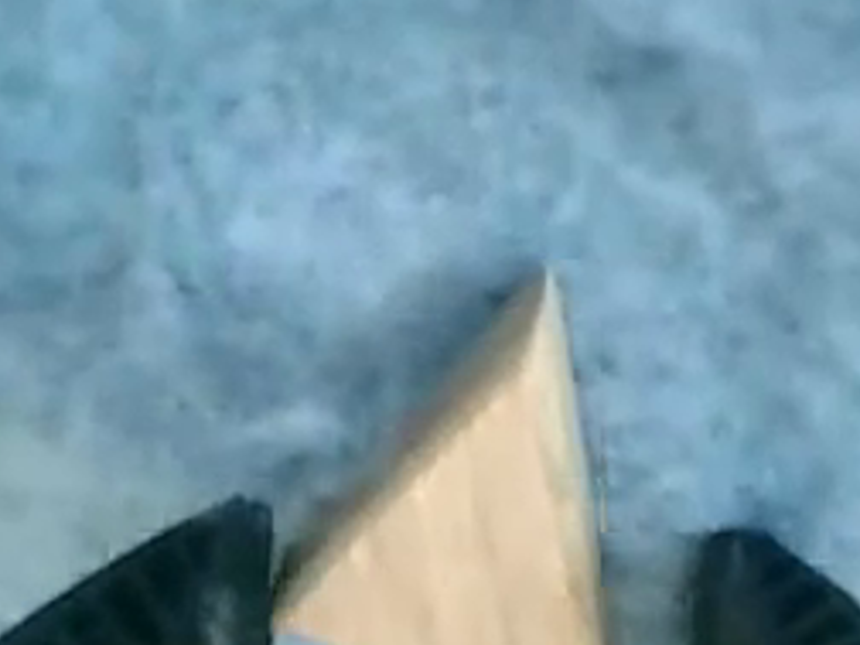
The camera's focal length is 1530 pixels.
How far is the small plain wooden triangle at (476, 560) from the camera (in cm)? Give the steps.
True span ≈ 2.4 cm
Edge pixels: (277, 589), (595, 544)
Apparent span = sqrt((595 - 277)^2 + (589 - 544)^2) = 321 px
Distance from the camera = focal length * true span / apparent span = 1530 * 2.4 / 321 = 11.4 cm
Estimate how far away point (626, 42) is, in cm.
8.8
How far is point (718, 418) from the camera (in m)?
0.101
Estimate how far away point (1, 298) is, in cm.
10.6
